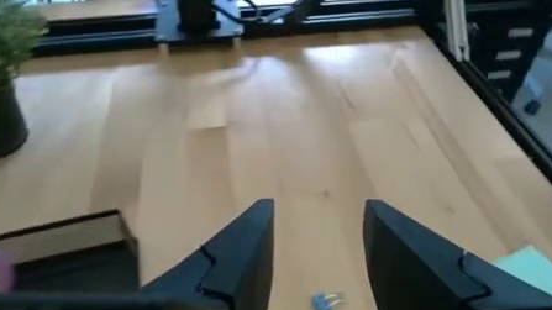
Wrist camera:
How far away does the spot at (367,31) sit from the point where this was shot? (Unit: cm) Close to 62.5 cm.
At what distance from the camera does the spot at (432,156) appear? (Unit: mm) I'd estimate 437 mm.
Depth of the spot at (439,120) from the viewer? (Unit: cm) Roughly 47.9 cm from the viewpoint.
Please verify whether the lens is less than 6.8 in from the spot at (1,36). No
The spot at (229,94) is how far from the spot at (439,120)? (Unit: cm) The distance is about 26.2 cm.
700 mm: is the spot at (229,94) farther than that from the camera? No
